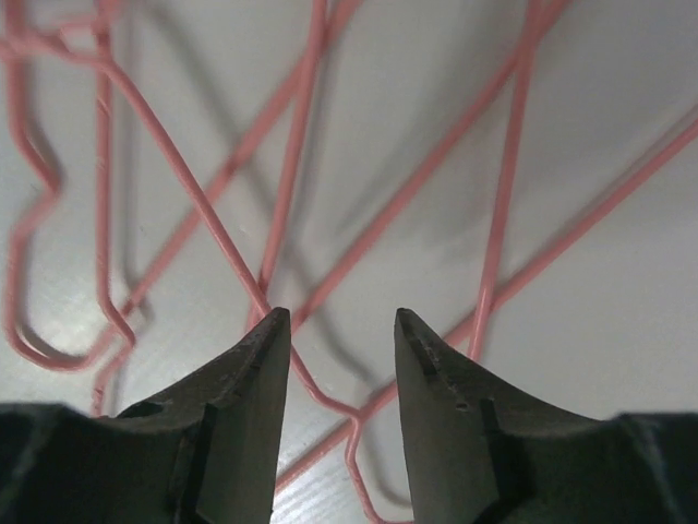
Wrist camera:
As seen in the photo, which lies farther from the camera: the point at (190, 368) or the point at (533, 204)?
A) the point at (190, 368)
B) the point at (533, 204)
A)
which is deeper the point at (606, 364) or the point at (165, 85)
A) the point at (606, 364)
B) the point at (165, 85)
A)
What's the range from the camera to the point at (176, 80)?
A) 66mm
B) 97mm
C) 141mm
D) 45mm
C)
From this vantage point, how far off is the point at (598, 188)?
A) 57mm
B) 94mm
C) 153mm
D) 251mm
C)
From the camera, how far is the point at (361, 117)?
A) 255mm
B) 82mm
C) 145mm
C)
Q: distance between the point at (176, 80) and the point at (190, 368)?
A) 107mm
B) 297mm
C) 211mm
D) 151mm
A)
